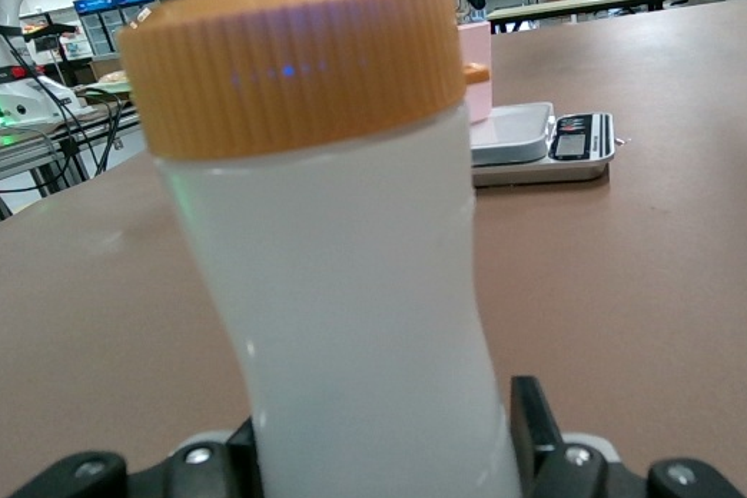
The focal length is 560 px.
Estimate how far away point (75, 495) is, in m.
0.099
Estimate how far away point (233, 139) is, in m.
0.076
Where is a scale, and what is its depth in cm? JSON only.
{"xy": [523, 146], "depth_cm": 42.9}
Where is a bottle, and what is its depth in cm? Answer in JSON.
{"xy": [299, 90], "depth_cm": 7.5}
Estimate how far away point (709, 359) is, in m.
0.228
